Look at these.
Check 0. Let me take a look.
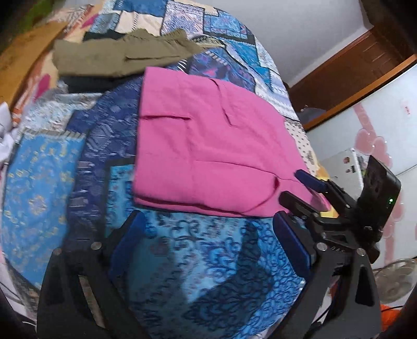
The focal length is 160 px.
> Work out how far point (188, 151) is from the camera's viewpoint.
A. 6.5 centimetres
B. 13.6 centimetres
B
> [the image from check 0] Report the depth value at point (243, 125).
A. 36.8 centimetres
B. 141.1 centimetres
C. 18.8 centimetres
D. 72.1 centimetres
C
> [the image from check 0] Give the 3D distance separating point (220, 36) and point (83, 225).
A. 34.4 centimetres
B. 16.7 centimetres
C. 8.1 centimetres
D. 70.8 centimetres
D
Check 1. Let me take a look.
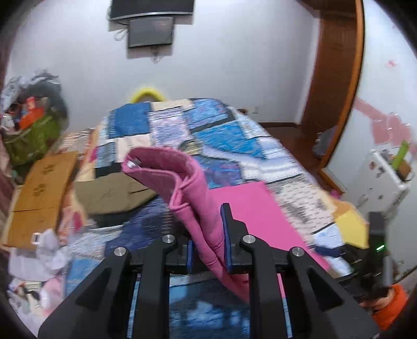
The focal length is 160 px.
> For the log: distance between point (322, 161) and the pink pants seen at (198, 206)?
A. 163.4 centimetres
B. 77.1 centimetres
A
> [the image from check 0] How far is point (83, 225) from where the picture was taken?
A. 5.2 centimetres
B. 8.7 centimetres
B
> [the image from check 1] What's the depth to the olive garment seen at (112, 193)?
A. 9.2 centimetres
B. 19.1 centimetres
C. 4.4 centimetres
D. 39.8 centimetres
D
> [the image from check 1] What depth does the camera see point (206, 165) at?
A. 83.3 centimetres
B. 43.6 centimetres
B
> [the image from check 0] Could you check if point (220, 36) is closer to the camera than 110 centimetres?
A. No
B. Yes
B
